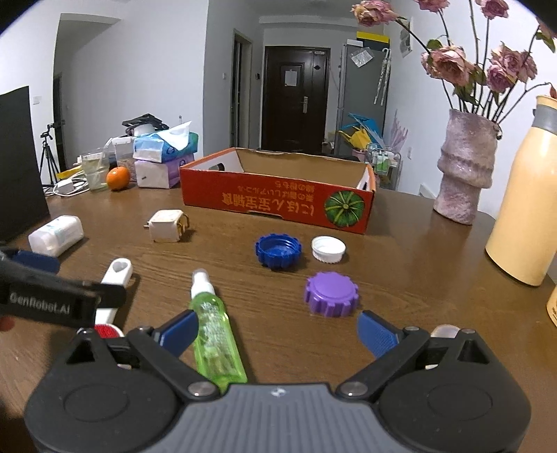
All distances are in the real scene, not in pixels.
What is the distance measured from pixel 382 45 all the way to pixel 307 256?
3183mm

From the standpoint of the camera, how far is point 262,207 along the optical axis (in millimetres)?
408

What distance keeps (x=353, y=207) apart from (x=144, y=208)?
1.219 feet

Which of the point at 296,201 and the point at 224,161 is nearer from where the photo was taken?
the point at 296,201

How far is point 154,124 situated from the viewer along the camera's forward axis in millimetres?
556

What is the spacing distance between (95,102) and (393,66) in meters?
3.721

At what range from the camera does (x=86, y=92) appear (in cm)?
234.9

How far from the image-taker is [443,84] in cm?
39.5

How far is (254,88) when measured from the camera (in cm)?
375.4

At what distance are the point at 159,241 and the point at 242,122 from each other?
3926 mm

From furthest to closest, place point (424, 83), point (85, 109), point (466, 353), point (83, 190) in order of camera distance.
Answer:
point (85, 109)
point (424, 83)
point (83, 190)
point (466, 353)

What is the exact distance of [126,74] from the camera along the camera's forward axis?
87.10 inches

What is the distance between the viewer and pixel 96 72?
2.201 m

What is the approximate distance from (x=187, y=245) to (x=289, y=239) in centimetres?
13.6

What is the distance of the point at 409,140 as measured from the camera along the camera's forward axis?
159.9 centimetres

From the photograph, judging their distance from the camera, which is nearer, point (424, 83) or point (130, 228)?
point (130, 228)

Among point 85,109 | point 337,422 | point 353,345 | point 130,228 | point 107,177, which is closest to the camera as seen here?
point 337,422

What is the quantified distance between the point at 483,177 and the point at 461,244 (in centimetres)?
16.3

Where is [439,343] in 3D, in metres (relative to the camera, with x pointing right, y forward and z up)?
(0.058, 0.077, -0.033)

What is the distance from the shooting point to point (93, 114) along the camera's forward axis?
2520mm

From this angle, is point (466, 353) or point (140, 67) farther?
point (140, 67)

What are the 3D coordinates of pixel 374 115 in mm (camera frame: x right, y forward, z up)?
(1085, 2532, 1560)

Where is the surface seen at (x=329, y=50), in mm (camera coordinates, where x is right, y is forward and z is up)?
(875, 3444, 3496)
